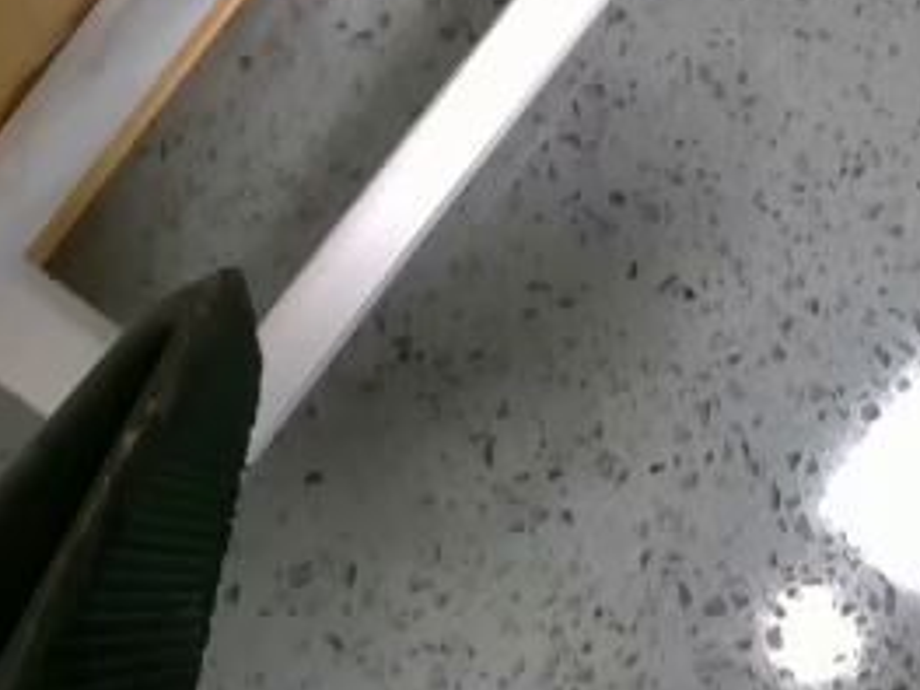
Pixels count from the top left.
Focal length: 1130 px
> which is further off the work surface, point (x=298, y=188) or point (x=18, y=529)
point (x=18, y=529)
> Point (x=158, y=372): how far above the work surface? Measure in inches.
4.8 inches
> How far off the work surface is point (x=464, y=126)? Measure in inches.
1.6 inches
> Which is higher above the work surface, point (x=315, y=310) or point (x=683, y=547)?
point (x=315, y=310)
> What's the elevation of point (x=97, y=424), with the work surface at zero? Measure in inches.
5.1 inches
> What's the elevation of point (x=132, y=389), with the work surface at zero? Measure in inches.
4.9 inches
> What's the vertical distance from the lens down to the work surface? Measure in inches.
8.7 inches
